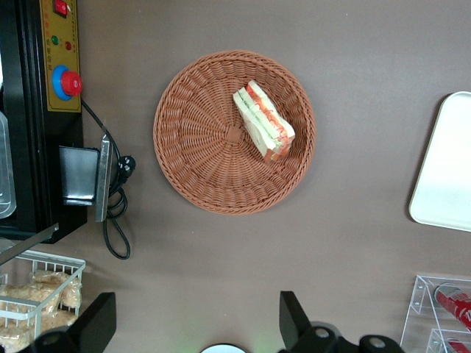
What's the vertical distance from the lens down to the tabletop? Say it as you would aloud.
Fifty-seven centimetres
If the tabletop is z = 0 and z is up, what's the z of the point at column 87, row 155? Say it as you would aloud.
Seven centimetres
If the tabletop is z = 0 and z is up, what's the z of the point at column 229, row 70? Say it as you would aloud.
Three centimetres
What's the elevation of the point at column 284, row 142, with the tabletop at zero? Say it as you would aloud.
Thirteen centimetres
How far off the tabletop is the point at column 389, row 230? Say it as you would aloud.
Zero centimetres
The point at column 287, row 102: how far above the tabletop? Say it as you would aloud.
Three centimetres
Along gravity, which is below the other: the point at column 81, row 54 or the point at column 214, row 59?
The point at column 81, row 54
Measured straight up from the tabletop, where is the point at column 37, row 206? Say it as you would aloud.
Fifteen centimetres
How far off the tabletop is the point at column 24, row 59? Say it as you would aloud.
Fifteen centimetres
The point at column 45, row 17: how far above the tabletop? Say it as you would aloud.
Eleven centimetres
